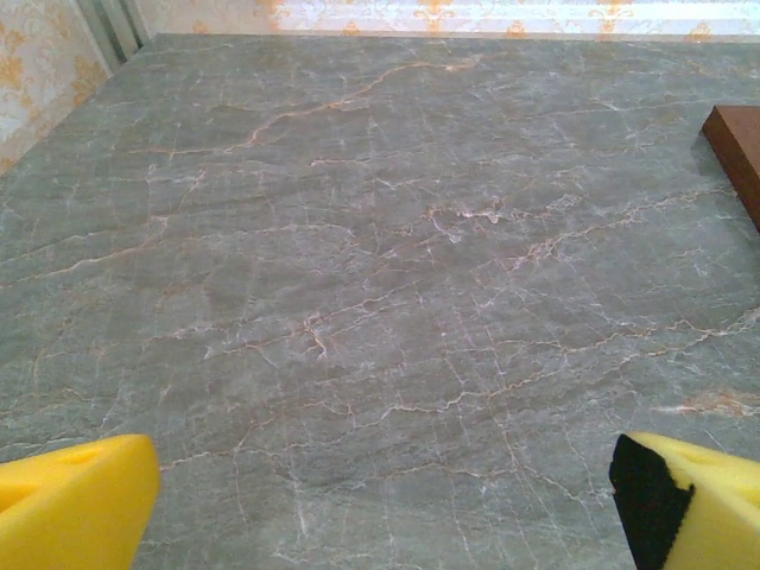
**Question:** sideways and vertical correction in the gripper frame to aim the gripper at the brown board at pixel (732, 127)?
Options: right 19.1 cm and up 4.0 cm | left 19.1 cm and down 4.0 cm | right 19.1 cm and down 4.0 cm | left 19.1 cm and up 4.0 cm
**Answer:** right 19.1 cm and up 4.0 cm

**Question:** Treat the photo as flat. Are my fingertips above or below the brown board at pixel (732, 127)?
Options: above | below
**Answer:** below

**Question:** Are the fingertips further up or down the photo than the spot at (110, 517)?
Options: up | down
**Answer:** up

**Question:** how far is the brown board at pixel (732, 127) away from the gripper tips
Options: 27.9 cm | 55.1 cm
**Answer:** 27.9 cm

